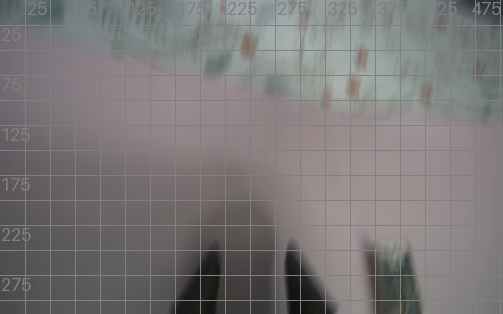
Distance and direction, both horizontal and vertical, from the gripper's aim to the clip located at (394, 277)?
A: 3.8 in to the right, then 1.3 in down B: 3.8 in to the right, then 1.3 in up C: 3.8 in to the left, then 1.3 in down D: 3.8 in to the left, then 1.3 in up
A
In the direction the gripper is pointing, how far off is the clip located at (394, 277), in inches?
0.4 in
